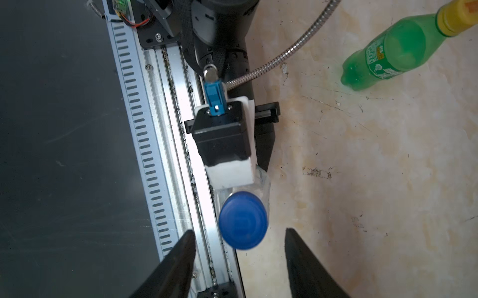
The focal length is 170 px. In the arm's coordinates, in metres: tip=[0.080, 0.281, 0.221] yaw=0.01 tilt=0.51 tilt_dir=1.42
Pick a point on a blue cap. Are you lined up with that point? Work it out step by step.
Blue cap: pixel (243, 221)
Going straight down, the gripper lands at: (240, 235)
Error right in the picture ≈ 0.002 m
Error up in the picture ≈ 0.008 m
Picture right, in the arm's axes = (cos(yaw), sin(yaw)) = (cos(0.01), sin(0.01)) = (1.000, 0.010)
Picture up, in the arm's axes = (-sin(yaw), cos(yaw)) = (-0.010, 1.000)
Move = error right · picture right + error up · picture up = 0.002 · (1.000, 0.010) + 0.008 · (-0.010, 1.000) = (0.002, 0.008) m
New position = tip + move = (0.080, 0.281) + (0.002, 0.008) = (0.082, 0.289) m
Length of the move = √(0.002² + 0.008²) = 0.008 m
Lined up (within 0.02 m)? 0.008 < 0.02, so yes
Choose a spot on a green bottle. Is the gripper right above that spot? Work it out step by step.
Green bottle: pixel (388, 54)
Going straight down, the gripper lands at: (240, 235)
Error right in the picture ≈ 0.199 m
Error up in the picture ≈ 0.170 m
Picture right, in the arm's axes = (cos(yaw), sin(yaw)) = (cos(0.01), sin(0.01)) = (1.000, 0.010)
Picture up, in the arm's axes = (-sin(yaw), cos(yaw)) = (-0.010, 1.000)
Move = error right · picture right + error up · picture up = 0.199 · (1.000, 0.010) + 0.170 · (-0.010, 1.000) = (0.197, 0.172) m
New position = tip + move = (0.080, 0.281) + (0.197, 0.172) = (0.277, 0.453) m
Length of the move = √(0.197² + 0.172²) = 0.262 m
Lined up (within 0.02 m)? 0.262 ≥ 0.02, so no
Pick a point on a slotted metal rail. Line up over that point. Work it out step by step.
Slotted metal rail: pixel (144, 154)
Going straight down, the gripper lands at: (240, 235)
Error right in the picture ≈ -0.152 m
Error up in the picture ≈ 0.044 m
Picture right, in the arm's axes = (cos(yaw), sin(yaw)) = (cos(0.01), sin(0.01)) = (1.000, 0.010)
Picture up, in the arm's axes = (-sin(yaw), cos(yaw)) = (-0.010, 1.000)
Move = error right · picture right + error up · picture up = -0.152 · (1.000, 0.010) + 0.044 · (-0.010, 1.000) = (-0.152, 0.042) m
New position = tip + move = (0.080, 0.281) + (-0.152, 0.042) = (-0.072, 0.323) m
Length of the move = √((-0.152)² + 0.042²) = 0.158 m
Lined up before moving (within 0.02 m)? 0.158 ≥ 0.02, so no
